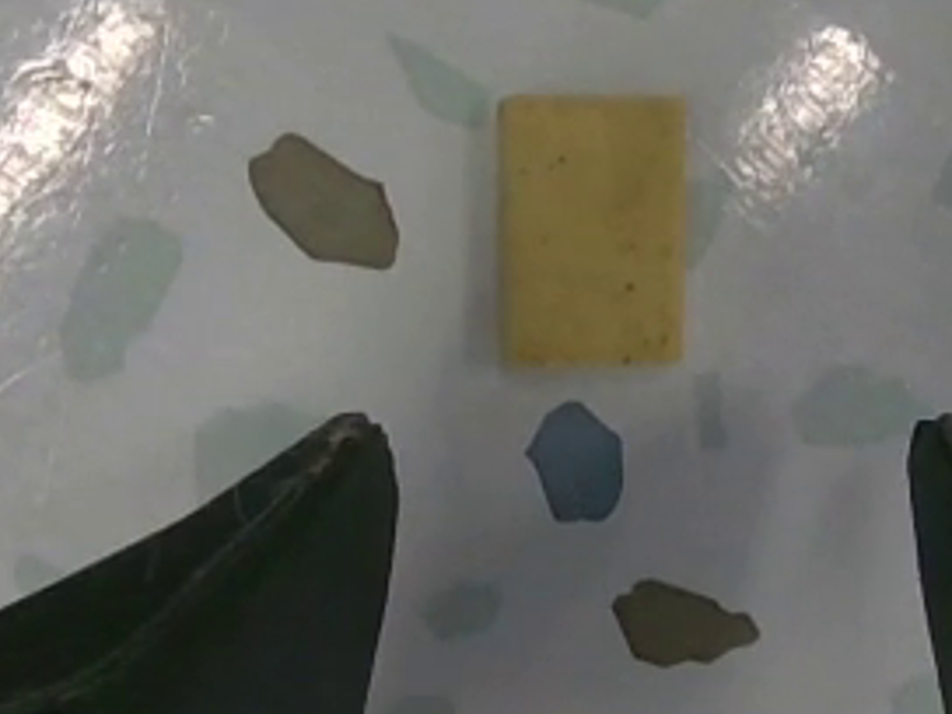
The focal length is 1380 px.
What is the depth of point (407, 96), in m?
0.171
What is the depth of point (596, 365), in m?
0.165
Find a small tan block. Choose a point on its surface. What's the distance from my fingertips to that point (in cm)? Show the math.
Where the fingertips would meet: pixel (644, 449), depth ~ 14.9 cm
Small tan block: pixel (589, 232), depth ~ 16.3 cm
Forward = object depth - fingertip depth = 16.3 - 14.9 = 1.4 cm
Right of the fingertips ~ -0.7 cm
Down from the fingertips ~ -2.4 cm
Straight-line distance = sqrt(forward**2 + right**2 + down**2) = sqrt(1.4**2 + (-0.7)**2 + (-2.4)**2) = 2.9 cm
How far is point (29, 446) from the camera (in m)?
0.166
